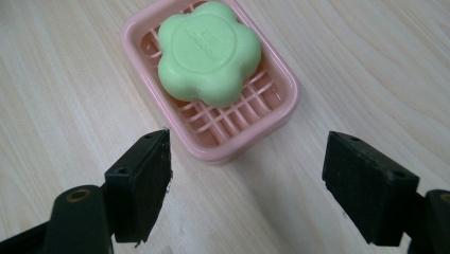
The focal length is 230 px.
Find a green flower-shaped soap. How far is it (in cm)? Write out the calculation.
Location: (210, 44)
Endpoints: (162, 54), (260, 54)
Span in pixels = 260 − 162 = 98 px
Physical span ≈ 5.8 cm
Distance from the camera = focal length × physical span ÷ span in pixels = 230 × 5.8 ÷ 98 = 13.6 cm
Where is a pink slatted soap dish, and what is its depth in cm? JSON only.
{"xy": [215, 131], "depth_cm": 16.2}
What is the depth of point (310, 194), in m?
0.16
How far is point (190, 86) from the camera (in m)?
0.13
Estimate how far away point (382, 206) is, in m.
0.07
